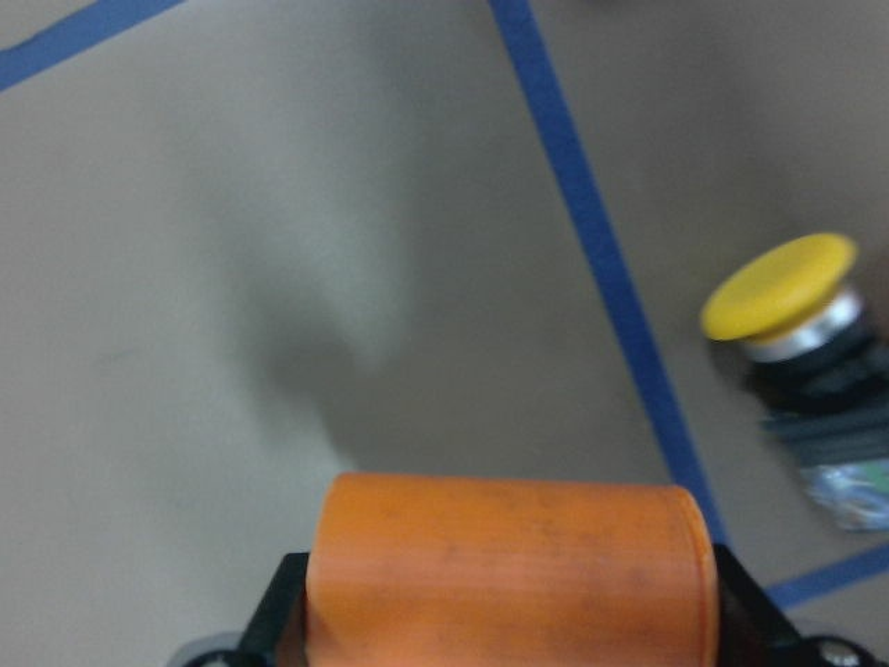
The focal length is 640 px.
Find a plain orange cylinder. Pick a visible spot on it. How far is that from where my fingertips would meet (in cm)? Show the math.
Where the fingertips would meet: pixel (498, 567), depth ≈ 16.0 cm
Plain orange cylinder: pixel (507, 571), depth ≈ 13.1 cm
Forward = object depth - fingertip depth = 13.1 - 16.0 = -2.9 cm
Right of the fingertips ≈ 0.0 cm
Down from the fingertips ≈ -1.0 cm
Total distance = √(forward² + right² + down²) = √((-2.9)² + 0.0² + (-1.0)²) = 3.1 cm
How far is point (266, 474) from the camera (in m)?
0.200
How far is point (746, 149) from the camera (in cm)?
18.3
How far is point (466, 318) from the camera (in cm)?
19.2
